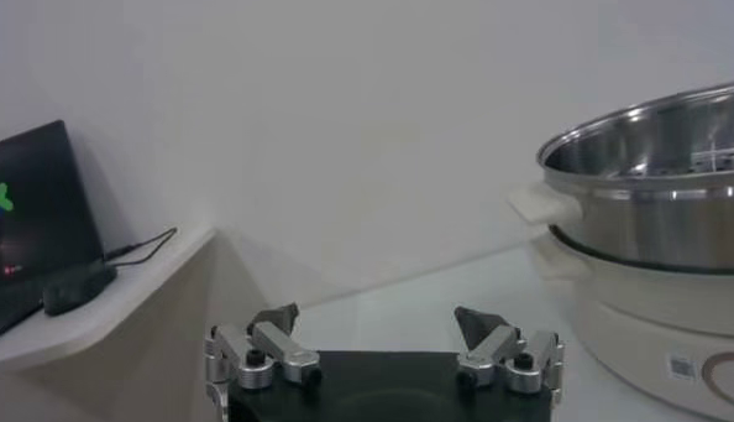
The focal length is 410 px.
Input: what is distance of pixel (672,323) to the camera
Report lengths in inches. Roughly is fine. Digits only.
Output: 13
Input: Which has the larger distance to the camera, pixel (187,352) or pixel (17,134)?
Output: pixel (187,352)
Input: Is it more than 60 inches from the camera to pixel (462,178)? Answer yes or no.
Output: No
